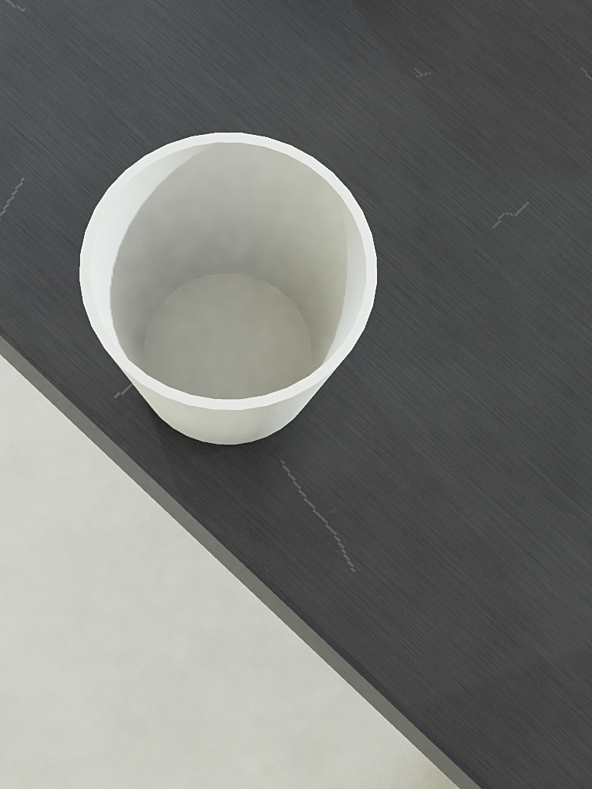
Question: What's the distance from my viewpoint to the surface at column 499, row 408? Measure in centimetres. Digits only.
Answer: 66.5

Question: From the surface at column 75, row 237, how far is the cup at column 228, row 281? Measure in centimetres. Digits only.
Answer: 5.2

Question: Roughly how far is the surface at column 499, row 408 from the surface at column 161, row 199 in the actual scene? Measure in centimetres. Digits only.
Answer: 12.8

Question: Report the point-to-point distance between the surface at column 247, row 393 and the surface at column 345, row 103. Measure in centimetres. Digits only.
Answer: 10.6

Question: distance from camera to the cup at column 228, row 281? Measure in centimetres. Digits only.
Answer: 67.1

